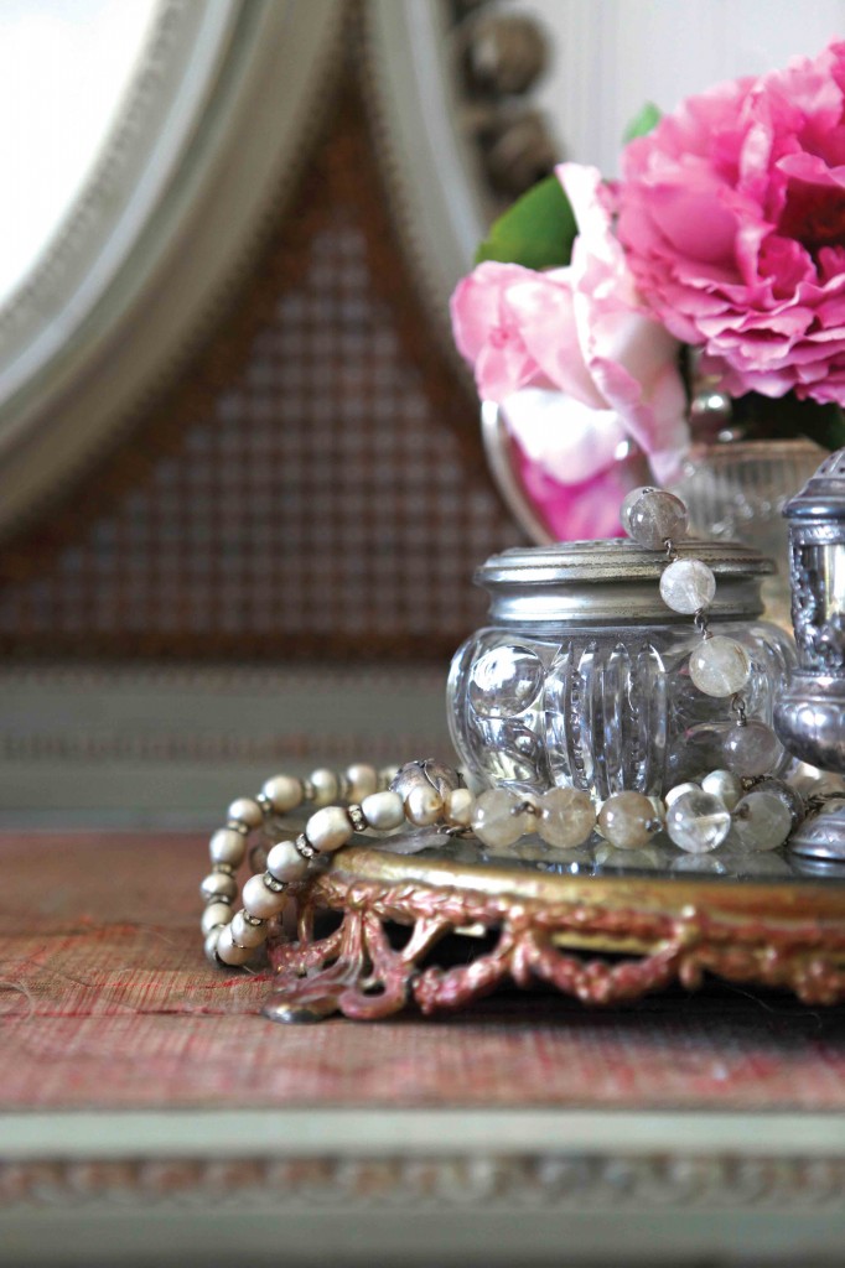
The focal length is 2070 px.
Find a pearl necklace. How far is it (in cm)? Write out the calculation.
Location: (450, 815)
Edge pixels: (211, 856), (789, 790)
Size in pixels = sqrt((789 - 211)^2 + (856 - 790)^2) = 582 px
Physical size: about 14.9 cm
Distance from the camera = focal length * physical size / size in pixels = 2070 * 14.9 / 582 = 53.0 cm
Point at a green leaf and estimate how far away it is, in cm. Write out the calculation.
Location: (533, 229)
Edge pixels: (476, 263), (569, 202)
Size in pixels = sqrt((569 - 476)^2 + (263 - 202)^2) = 111 px
Physical size: about 3.5 cm
Distance from the camera = focal length * physical size / size in pixels = 2070 * 3.5 / 111 = 65.3 cm
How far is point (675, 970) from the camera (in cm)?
46.3
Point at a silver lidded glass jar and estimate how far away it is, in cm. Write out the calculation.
Location: (602, 669)
Edge pixels: (447, 708), (776, 625)
Size in pixels = sqrt((776 - 447)^2 + (708 - 625)^2) = 339 px
Physical size: about 8.7 cm
Distance from the camera = focal length * physical size / size in pixels = 2070 * 8.7 / 339 = 53.1 cm
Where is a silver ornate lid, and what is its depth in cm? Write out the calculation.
Location: (615, 581)
Edge pixels: (477, 583), (774, 568)
Size in pixels = sqrt((774 - 477)^2 + (583 - 568)^2) = 297 px
Physical size: about 7.6 cm
Distance from the camera = focal length * physical size / size in pixels = 2070 * 7.6 / 297 = 53.0 cm
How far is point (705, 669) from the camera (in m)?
0.515
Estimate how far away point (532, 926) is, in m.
0.472
